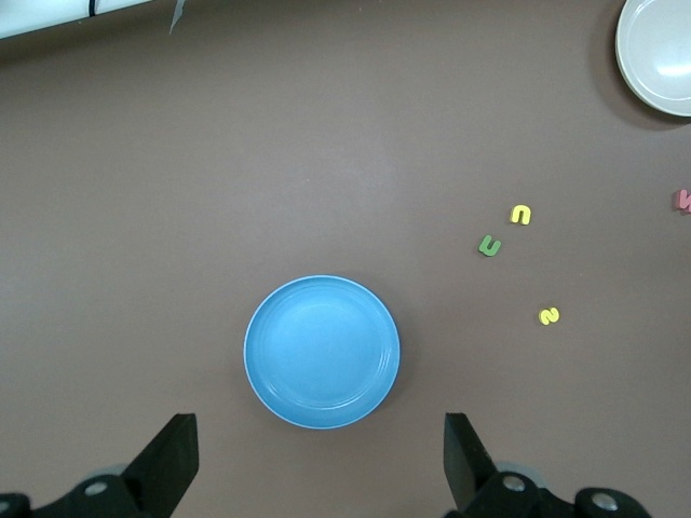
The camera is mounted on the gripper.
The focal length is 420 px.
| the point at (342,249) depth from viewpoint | 55.1 centimetres |
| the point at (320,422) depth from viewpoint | 53.9 centimetres |
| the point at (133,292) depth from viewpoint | 54.7 centimetres |
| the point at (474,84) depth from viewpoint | 54.6 centimetres |
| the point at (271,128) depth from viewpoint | 54.3 centimetres |
